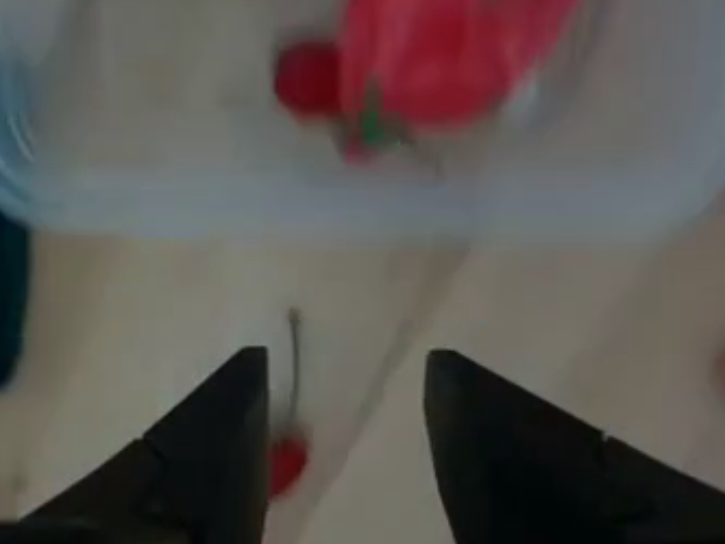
Question: The stemmed cherry at (284, 460) and the surface at (567, 484): distance?
Answer: 17.5 cm

Question: How far away from the viewer does the stemmed cherry at (284, 460) sit?
Answer: 23.1 cm

Question: Estimate the distance from the camera to the surface at (257, 462).
Answer: 8.8 cm

Question: Estimate the camera's range to the surface at (567, 484).
Answer: 6.7 cm

